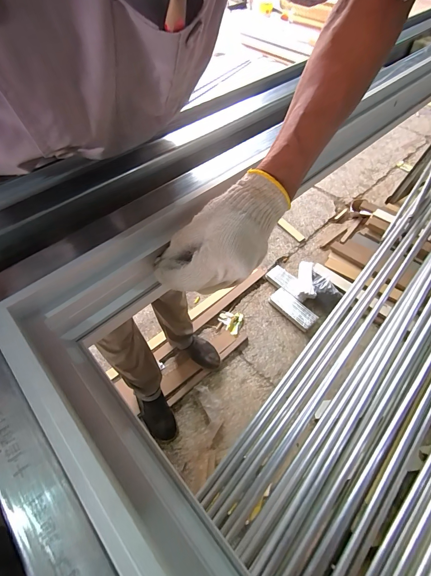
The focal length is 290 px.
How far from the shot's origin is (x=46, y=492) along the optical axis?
0.588 ft

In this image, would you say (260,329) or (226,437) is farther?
(260,329)

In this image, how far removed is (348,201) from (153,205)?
1810 millimetres

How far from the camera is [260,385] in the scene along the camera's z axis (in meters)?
1.175

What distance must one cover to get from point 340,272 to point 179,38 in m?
1.396

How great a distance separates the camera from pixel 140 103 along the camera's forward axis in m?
0.258

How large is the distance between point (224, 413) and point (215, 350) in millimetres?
249

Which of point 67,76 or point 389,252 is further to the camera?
point 389,252

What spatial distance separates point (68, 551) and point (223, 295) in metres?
1.259

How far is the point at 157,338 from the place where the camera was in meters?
1.326

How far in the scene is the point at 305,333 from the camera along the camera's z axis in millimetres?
1303

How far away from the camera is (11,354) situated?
0.227m

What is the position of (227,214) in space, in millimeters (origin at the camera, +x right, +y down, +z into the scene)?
(12, -69, 270)

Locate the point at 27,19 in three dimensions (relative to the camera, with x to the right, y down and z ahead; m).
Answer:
(-0.101, -0.144, 0.154)

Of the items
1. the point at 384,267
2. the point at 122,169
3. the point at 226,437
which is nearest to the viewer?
the point at 122,169

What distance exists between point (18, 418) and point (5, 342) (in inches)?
2.45

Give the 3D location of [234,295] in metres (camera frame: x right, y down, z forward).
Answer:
(0.096, 0.034, 1.413)

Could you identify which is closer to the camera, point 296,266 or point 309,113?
point 309,113

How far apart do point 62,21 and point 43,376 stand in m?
0.223

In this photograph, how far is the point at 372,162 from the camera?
212.7 centimetres

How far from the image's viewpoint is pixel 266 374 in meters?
1.199

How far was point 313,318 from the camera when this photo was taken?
1.325 meters

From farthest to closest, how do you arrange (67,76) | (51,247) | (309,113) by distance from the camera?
(51,247) > (309,113) > (67,76)
